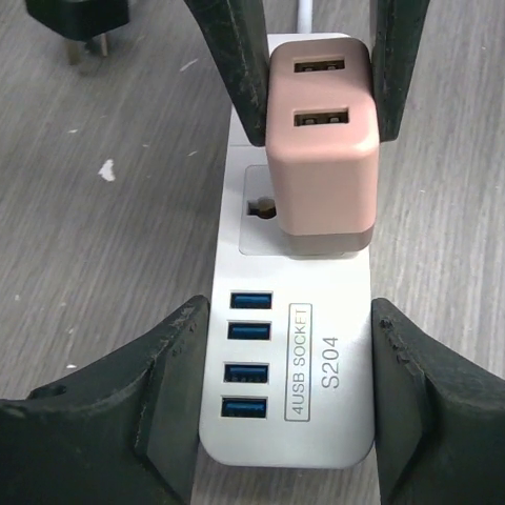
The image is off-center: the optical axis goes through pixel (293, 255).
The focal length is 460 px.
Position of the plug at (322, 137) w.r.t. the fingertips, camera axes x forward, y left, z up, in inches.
(-2.0, -0.3, 1.7)
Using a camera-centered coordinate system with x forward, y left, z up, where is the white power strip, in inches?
(5.0, 0.0, -1.4)
